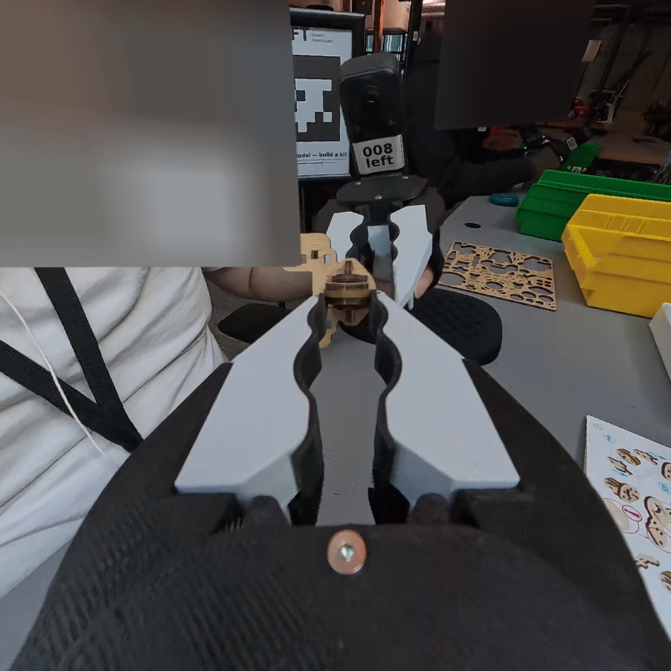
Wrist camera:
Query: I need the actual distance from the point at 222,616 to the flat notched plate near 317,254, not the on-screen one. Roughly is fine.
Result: approx 0.13 m
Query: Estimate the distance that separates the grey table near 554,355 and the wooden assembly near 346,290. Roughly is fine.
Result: My estimate is 0.31 m.
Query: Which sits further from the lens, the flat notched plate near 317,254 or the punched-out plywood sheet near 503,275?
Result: The farther one is the punched-out plywood sheet.
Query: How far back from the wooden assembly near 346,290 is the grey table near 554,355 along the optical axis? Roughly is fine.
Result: About 0.21 m.
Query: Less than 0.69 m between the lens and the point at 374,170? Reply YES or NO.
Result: YES
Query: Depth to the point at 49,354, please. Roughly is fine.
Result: 0.24 m from the camera.
